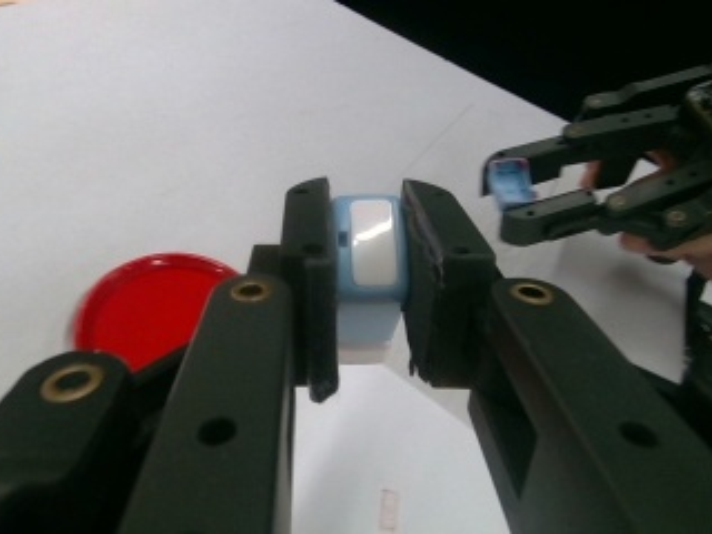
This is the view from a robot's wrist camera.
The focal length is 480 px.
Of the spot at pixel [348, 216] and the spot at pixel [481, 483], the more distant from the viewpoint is the spot at pixel [481, 483].
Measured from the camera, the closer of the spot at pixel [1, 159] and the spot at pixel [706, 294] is the spot at pixel [1, 159].
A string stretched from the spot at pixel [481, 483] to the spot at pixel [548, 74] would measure 0.62 meters.
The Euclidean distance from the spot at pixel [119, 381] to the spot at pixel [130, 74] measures 0.33 meters.
